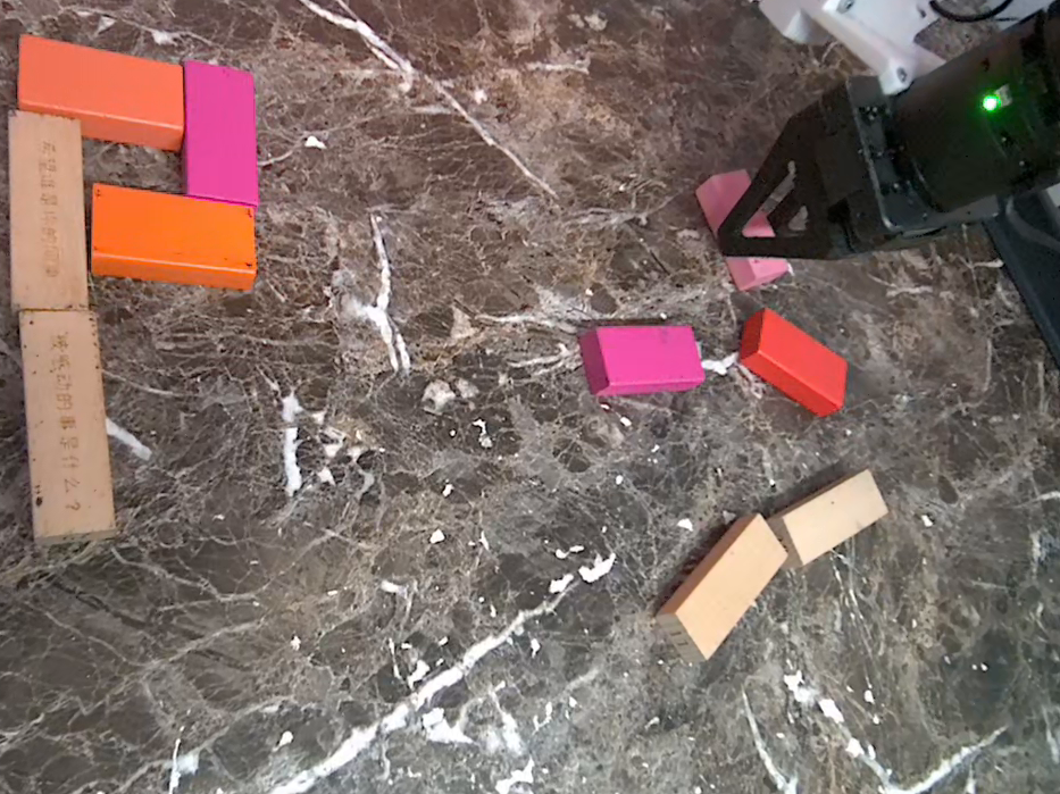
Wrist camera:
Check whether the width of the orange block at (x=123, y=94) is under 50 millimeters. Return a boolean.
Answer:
true
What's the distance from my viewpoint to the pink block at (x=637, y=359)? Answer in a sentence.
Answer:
It's about 369 millimeters away.
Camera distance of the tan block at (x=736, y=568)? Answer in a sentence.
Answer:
It's roughly 358 millimeters from the lens.
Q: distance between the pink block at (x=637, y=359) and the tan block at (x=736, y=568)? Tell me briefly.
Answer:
103 millimeters or so.
